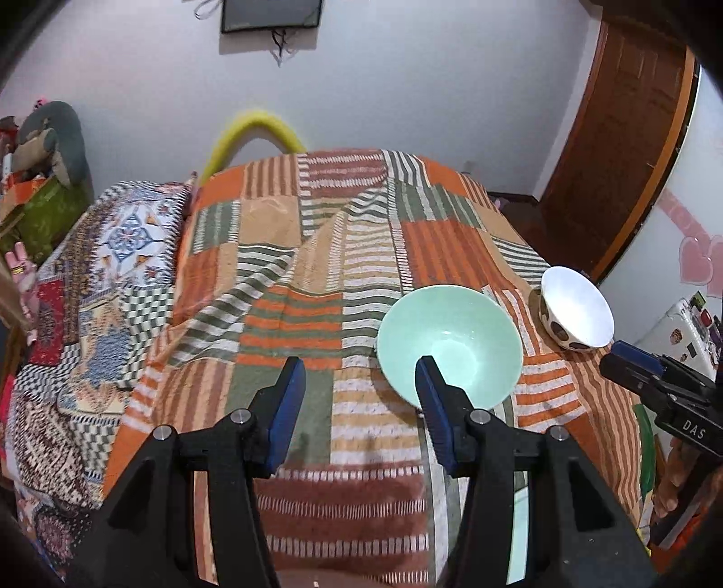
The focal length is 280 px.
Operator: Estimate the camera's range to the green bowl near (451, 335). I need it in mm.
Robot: 297mm
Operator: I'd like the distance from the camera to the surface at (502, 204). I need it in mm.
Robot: 1346mm
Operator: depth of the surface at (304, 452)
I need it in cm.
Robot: 21.9cm
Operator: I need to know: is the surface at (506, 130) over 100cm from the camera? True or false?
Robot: true
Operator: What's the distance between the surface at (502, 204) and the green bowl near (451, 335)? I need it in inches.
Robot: 53.4in
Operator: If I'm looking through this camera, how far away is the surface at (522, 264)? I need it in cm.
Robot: 45.5cm
